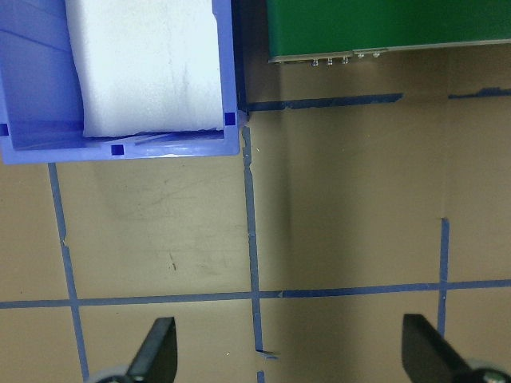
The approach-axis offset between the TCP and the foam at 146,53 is 25.6 centimetres.
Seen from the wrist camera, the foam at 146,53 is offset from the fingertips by 13.3 centimetres to the left.
